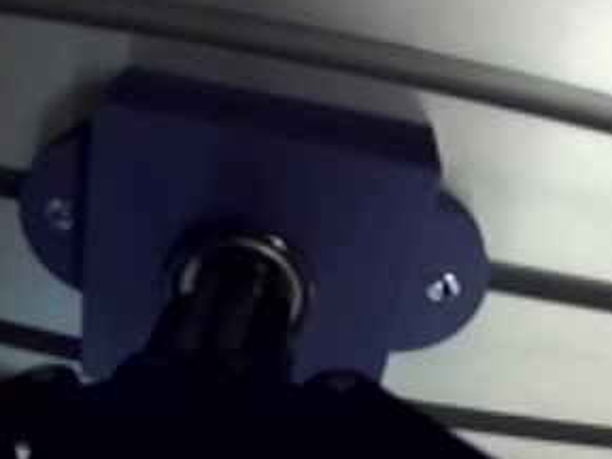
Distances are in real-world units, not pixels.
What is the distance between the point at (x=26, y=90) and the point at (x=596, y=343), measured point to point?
Approx. 6.5 in.
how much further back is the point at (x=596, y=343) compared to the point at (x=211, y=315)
Approx. 2.3 in.
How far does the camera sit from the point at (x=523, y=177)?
Approx. 7.7 in.
